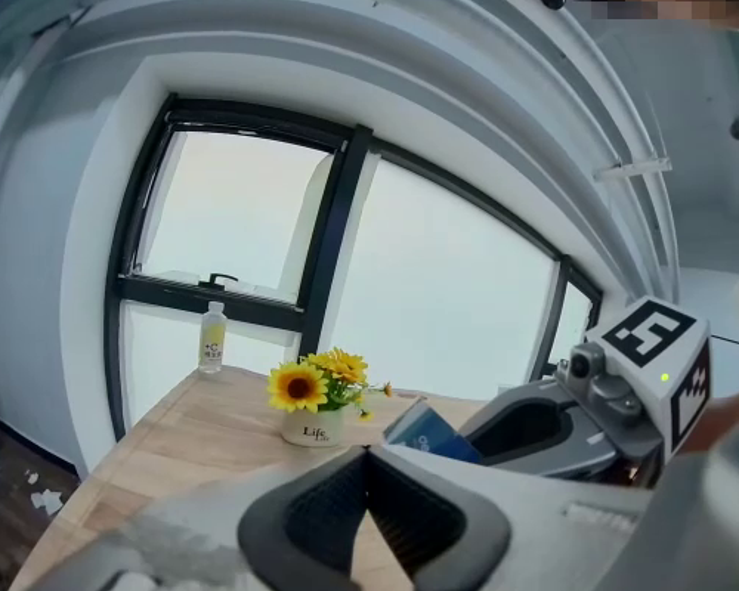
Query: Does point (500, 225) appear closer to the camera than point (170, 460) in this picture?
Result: no
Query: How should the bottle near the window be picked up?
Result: Upright, with a gentle grip around its body
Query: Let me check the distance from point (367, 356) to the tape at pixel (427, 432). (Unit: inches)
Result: 36.4 inches
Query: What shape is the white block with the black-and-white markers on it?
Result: Roughly a cube
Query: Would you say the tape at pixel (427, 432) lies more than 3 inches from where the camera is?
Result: yes
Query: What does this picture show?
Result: A fisheye view of a wooden table by large windows, with a clear bottle, a pot of yellow sunflowers and a blue item near two grippers, one of which carries a marker block.
